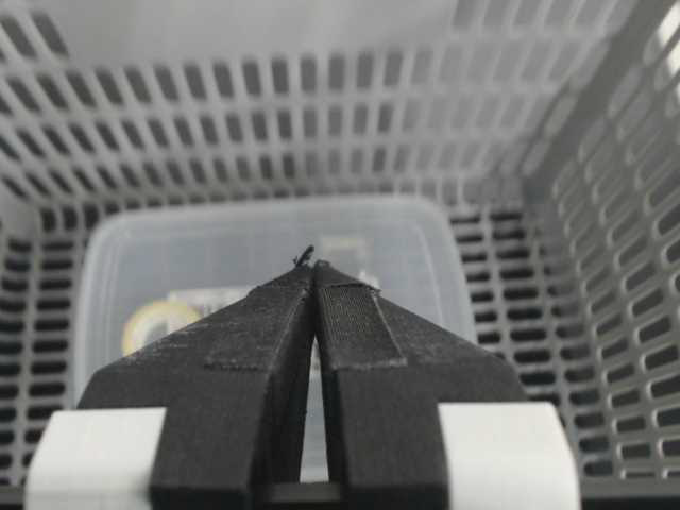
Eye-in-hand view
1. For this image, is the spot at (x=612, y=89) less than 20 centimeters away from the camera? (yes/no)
no
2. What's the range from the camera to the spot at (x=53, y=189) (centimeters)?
~45.5 centimeters
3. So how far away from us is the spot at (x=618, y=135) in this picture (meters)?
~0.383 meters
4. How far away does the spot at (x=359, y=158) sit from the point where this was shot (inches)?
~17.8 inches
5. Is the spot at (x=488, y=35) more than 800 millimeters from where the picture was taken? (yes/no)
no
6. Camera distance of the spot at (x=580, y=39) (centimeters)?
~36.8 centimeters
